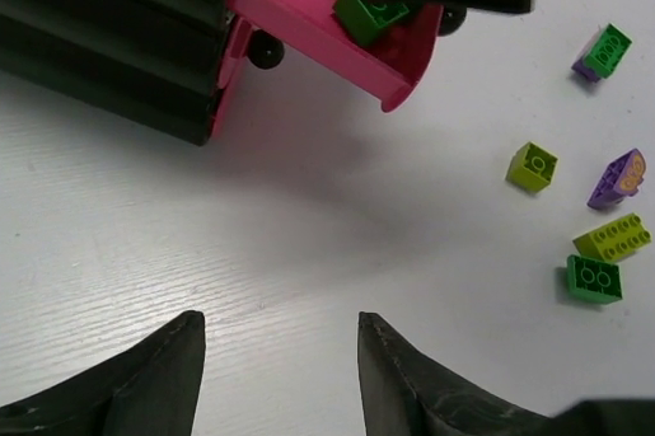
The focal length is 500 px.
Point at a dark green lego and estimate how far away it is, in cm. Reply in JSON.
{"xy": [593, 280], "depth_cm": 41.7}
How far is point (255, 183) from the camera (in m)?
0.393
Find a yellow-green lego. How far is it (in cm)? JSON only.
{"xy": [625, 235], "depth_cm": 44.5}
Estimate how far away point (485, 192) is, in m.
0.446
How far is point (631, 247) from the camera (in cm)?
44.2
